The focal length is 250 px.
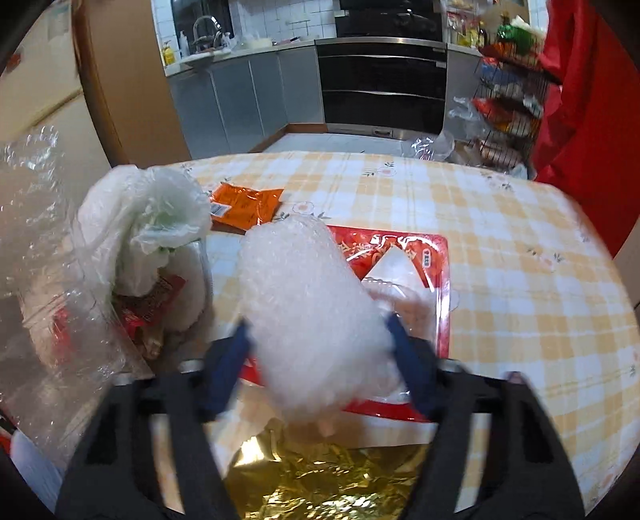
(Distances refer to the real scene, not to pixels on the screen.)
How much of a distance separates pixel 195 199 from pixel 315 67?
6.022ft

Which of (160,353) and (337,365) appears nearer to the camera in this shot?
(337,365)

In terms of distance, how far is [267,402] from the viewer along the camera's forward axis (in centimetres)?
15.3

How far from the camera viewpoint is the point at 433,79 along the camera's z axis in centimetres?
119.0

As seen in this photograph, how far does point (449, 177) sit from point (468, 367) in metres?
0.29

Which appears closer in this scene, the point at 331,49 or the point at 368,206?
the point at 368,206

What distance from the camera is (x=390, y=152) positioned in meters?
1.47

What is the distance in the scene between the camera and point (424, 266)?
16.4 centimetres

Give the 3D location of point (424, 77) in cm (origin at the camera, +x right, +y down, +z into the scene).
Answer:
(68.9, -119.1, 120.4)

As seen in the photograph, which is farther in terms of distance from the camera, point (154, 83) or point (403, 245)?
point (154, 83)

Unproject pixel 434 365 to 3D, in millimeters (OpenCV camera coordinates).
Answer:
(40, 38, 74)

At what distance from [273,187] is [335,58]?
1.63m

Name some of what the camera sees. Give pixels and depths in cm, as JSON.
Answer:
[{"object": "red-rimmed tray", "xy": [400, 256], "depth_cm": 17.7}, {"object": "orange packet", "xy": [244, 204], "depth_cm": 31.0}, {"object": "checked tablecloth", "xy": [520, 280], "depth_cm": 19.4}]

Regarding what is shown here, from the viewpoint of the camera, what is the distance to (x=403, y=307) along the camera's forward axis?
0.15 m

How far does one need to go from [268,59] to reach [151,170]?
72.06 inches

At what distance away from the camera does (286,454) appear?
4.02 inches

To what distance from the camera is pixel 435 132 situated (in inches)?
58.42

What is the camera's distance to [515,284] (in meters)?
0.19
